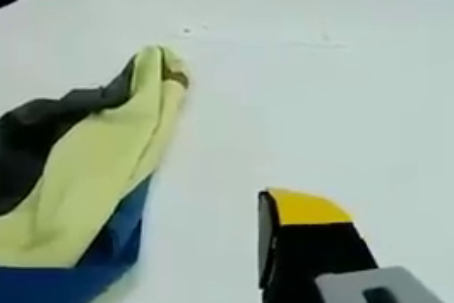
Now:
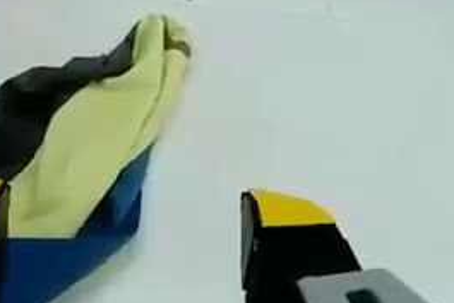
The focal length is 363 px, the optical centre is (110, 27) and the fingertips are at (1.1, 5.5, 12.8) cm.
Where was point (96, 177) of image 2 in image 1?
[95, 207]
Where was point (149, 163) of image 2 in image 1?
[148, 193]
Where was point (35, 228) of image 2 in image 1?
[34, 258]
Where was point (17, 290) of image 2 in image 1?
out of view
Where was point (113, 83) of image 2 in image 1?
[112, 114]
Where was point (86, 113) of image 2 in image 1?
[85, 145]
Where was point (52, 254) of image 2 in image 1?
[51, 282]
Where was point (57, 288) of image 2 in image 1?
out of view
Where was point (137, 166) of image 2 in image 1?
[136, 196]
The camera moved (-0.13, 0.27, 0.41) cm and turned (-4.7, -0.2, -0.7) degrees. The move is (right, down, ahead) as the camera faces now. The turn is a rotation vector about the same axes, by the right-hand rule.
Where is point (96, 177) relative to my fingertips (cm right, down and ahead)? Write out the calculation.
Same point in image 1: (95, 207)
Lens distortion: too large to triangulate
Depth ≈ 22.7 cm
Right of the camera ≈ -0.9 cm
Down from the camera ≈ 10.0 cm
From the fingertips = (right, down, depth) - fingertips = (-0.9, 10.0, 22.7) - (1.1, 5.5, 12.8) = (-2.0, 4.5, 9.9) cm
Would closing now pinch that exact spot? no
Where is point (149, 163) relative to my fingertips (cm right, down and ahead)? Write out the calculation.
Same point in image 1: (148, 193)
Lens distortion: too large to triangulate
Depth ≈ 27.4 cm
Right of the camera ≈ 3.1 cm
Down from the camera ≈ 10.9 cm
From the fingertips = (right, down, depth) - fingertips = (3.1, 10.9, 27.4) - (1.1, 5.5, 12.8) = (2.0, 5.4, 14.6) cm
Would closing now pinch that exact spot? no
